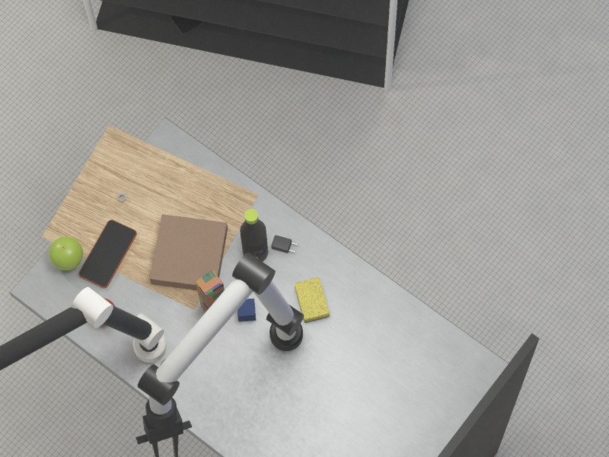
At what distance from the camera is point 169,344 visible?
3.92 meters

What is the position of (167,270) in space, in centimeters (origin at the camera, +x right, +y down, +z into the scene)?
(-31.9, 9.8, 394.6)

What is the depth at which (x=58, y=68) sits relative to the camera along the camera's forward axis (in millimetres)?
5034

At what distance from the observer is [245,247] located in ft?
12.84

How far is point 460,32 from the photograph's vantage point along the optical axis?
5059 mm

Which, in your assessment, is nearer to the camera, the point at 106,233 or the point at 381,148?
the point at 106,233

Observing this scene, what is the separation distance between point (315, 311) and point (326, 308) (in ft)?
0.09

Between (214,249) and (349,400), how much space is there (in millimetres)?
474

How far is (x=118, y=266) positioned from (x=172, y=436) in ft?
1.90

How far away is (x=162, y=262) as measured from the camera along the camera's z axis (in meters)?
3.95

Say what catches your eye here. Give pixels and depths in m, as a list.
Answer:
- sponge [311,299]: 3.929 m

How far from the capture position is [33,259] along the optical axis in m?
4.81

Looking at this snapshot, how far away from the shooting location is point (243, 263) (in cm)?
331.7

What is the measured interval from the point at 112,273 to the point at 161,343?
0.724 feet

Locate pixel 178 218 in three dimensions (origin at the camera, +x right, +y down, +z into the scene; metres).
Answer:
(-0.296, -0.024, 3.994)

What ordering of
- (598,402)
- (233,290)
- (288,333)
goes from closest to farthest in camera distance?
1. (233,290)
2. (288,333)
3. (598,402)

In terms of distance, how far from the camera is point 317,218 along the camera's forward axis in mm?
4846

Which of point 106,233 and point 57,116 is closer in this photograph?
point 106,233
